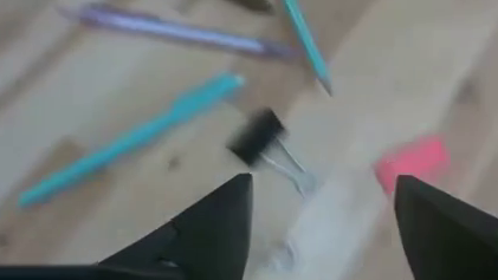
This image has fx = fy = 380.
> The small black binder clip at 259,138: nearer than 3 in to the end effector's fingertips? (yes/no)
No.
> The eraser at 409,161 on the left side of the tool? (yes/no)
No.
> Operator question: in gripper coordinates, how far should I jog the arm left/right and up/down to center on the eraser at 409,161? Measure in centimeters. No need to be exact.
Right by 7 cm, then down by 6 cm.
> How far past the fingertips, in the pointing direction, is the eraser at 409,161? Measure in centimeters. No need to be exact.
Approximately 13 cm.
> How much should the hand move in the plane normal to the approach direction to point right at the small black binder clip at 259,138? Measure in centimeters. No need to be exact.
Left by 3 cm, then down by 4 cm.
